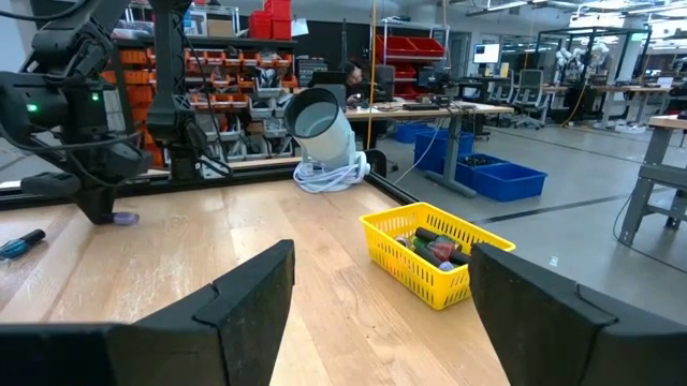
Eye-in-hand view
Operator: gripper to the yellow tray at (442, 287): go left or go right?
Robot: Confirmed: right.
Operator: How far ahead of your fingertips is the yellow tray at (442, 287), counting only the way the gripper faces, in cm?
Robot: 19.3 centimetres more.
